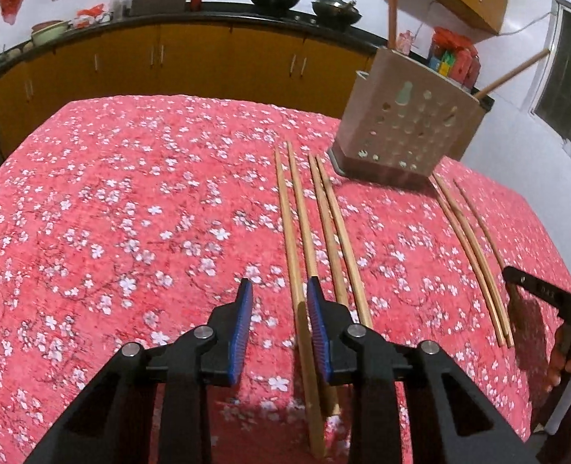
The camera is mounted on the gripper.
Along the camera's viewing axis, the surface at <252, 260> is 16.2 centimeters out.
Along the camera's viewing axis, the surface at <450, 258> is 21.2 centimeters out.
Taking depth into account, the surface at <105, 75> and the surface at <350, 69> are 140.3 centimeters apart.
